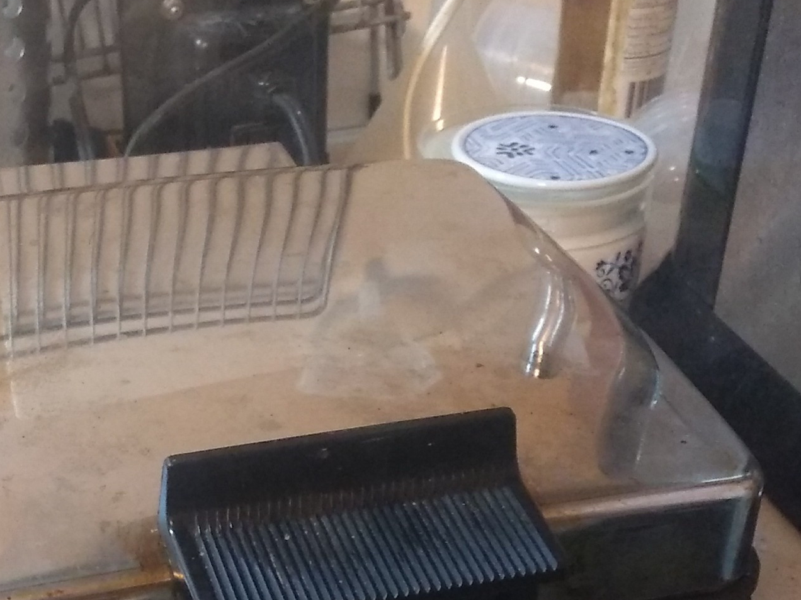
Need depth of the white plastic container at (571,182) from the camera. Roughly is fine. The depth is 77 centimetres.
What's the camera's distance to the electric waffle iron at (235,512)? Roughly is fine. Roughly 56 centimetres.
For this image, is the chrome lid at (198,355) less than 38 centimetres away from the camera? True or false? false
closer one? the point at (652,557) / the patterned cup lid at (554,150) The point at (652,557) is closest.
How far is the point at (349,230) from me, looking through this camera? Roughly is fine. The camera is 71 centimetres from the point at (349,230).
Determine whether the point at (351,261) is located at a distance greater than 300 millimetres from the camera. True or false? true
